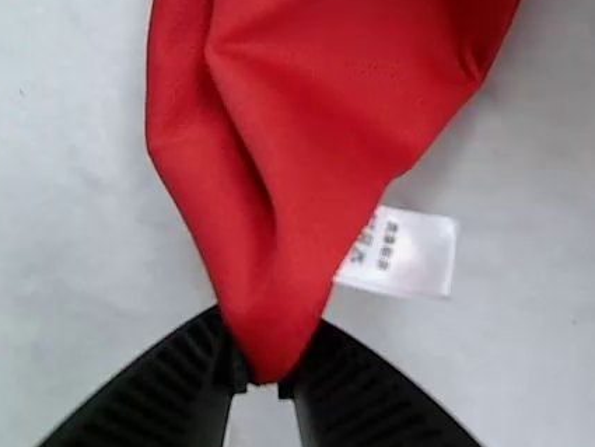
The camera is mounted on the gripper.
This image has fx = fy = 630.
Seen from the camera, of point (284, 46) and point (398, 390) the further one is point (284, 46).
Seen from the camera, of point (466, 248) and point (21, 290) the further one is point (21, 290).
Seen from the camera, of point (265, 358) and point (116, 97) the further one is point (116, 97).
The direct distance between point (265, 358) and point (466, 248) works out to 6.0 centimeters.
The z-distance from the camera to point (559, 388) is 14.8 centimeters.
The direct distance between point (284, 46) and point (559, 388) works out to 10.0 centimeters.
The 3D distance between point (21, 290) and point (116, 97) comes to 6.6 centimeters.
